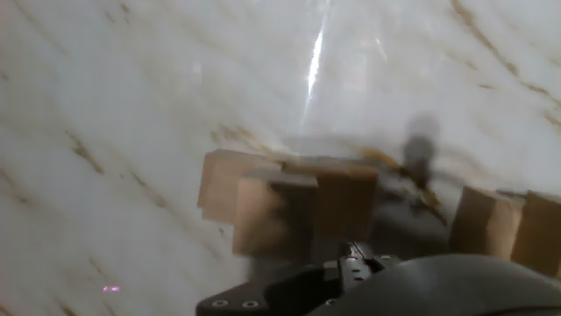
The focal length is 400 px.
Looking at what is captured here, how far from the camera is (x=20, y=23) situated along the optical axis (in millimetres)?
396

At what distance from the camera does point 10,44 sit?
1.304ft

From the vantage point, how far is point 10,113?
1.323 ft

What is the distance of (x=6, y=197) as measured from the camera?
411 mm

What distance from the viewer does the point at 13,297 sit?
423 millimetres

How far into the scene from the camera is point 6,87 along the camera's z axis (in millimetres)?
401
